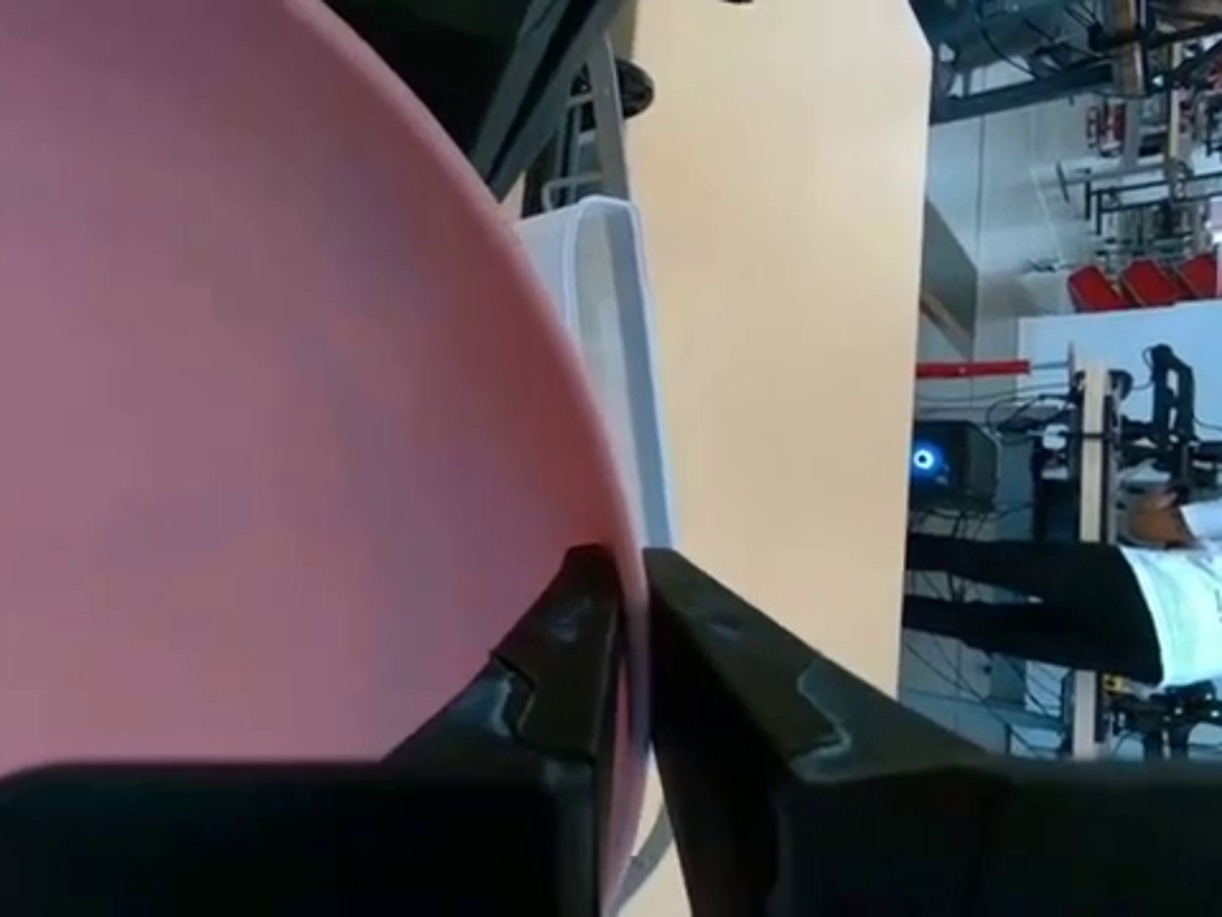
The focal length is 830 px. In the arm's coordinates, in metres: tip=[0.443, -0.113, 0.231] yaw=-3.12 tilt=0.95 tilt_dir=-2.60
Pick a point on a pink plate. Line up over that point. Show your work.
Pink plate: pixel (166, 482)
Spot straight below the gripper: (391, 578)
Gap right in the picture: about -0.021 m
Gap up in the picture: about 0.016 m
Picture right, in the arm's axes = (cos(yaw), sin(yaw)) = (cos(-3.12), sin(-3.12)) = (-1.000, -0.022)
Picture up, in the arm's axes = (-sin(yaw), cos(yaw)) = (0.022, -1.000)
Move = gap right * picture right + gap up * picture up = -0.021 * (-1.000, -0.022) + 0.016 * (0.022, -1.000) = (0.021, -0.016) m
Target = tip + move = (0.443, -0.113) + (0.021, -0.016) = (0.464, -0.129) m
Distance to move = sqrt(0.021^2 + (-0.016)^2) = 0.026 m
Lined up to begin with (within 0.02 m)? 0.026 >= 0.02, so no
